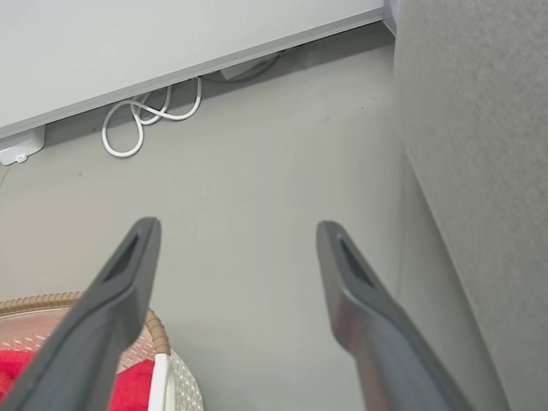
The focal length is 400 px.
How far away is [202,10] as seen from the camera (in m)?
0.562

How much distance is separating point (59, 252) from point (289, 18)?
487 millimetres

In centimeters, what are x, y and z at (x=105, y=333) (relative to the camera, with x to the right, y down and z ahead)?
(-3.2, 2.4, 7.1)

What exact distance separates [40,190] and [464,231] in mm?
652

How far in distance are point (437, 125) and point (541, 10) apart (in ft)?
0.368

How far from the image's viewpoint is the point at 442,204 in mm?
292

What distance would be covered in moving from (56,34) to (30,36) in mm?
38

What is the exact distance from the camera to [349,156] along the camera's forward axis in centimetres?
54.6

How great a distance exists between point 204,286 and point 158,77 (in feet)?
1.192

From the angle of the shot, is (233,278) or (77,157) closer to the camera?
(233,278)

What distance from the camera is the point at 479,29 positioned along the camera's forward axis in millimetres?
205

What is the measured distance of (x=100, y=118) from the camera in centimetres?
73.6

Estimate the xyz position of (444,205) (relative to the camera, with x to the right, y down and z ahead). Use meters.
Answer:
(0.120, 0.000, 0.289)

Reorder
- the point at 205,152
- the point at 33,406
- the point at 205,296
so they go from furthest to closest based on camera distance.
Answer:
the point at 205,152, the point at 205,296, the point at 33,406

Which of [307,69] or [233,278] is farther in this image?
[307,69]

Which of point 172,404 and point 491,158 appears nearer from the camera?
point 491,158

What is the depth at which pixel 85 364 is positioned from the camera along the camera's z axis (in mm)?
64

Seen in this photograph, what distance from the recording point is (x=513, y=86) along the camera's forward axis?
18.2 cm

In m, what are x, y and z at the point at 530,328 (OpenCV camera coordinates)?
(0.123, 0.059, 0.194)

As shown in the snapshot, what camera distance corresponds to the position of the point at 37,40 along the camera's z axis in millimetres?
551

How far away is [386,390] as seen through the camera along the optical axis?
0.214 feet

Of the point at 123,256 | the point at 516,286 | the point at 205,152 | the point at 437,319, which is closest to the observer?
the point at 123,256

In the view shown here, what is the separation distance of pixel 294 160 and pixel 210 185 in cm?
12.6
